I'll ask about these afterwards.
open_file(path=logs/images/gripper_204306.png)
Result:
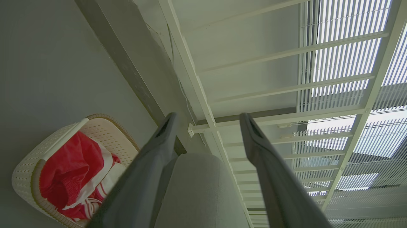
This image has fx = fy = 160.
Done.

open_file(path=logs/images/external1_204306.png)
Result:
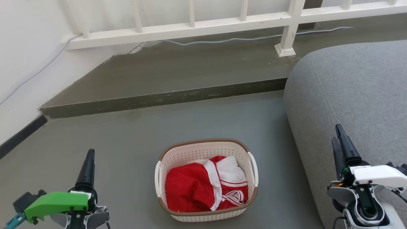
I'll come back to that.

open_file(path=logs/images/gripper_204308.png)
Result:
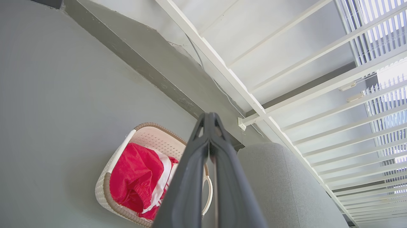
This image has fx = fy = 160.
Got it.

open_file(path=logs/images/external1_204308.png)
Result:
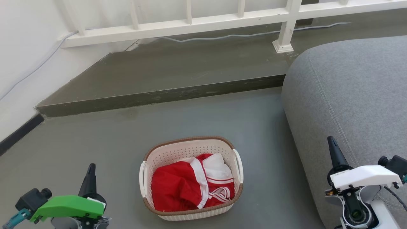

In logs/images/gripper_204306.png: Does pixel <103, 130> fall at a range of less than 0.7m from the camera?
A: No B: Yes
B
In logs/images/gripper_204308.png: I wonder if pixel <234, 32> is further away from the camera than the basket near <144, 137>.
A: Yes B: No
A
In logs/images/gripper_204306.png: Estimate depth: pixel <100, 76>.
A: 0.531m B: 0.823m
A
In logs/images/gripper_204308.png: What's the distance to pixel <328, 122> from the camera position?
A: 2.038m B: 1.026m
B
